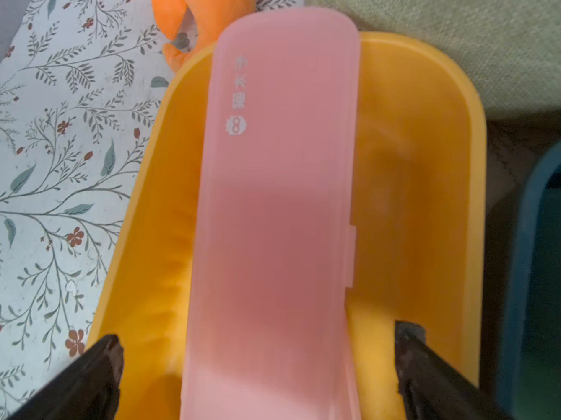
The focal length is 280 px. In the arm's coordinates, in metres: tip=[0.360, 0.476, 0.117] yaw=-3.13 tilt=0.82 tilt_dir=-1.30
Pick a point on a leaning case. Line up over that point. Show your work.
Leaning case: pixel (274, 207)
Spot straight below the gripper: (280, 338)
Offset right in the image ≈ -0.001 m
Offset up in the image ≈ 0.056 m
Image right, in the arm's axes = (cos(yaw), sin(yaw)) = (cos(-3.13), sin(-3.13)) = (-1.000, -0.012)
Image up, in the arm's axes = (-sin(yaw), cos(yaw)) = (0.012, -1.000)
Move = offset right · image right + offset up · image up = -0.001 · (-1.000, -0.012) + 0.056 · (0.012, -1.000) = (0.002, -0.056) m
New position = tip + move = (0.360, 0.476) + (0.002, -0.056) = (0.362, 0.420) m
Distance to move = √(0.002² + (-0.056)²) = 0.056 m
Lined up to begin with (within 0.02 m)? 0.056 ≥ 0.02, so no
